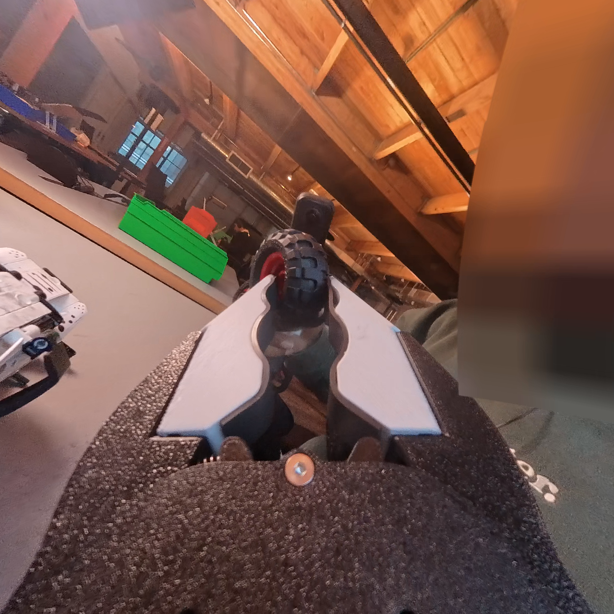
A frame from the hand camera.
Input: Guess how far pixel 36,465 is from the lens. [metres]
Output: 0.160 metres
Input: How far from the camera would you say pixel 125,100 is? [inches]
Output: 162.9 inches
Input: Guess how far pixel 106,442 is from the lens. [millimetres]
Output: 60 millimetres
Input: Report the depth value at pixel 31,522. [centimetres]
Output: 13.7 centimetres
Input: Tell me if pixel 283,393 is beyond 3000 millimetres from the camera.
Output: nope
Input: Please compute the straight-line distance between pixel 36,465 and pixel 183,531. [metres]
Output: 0.196 metres
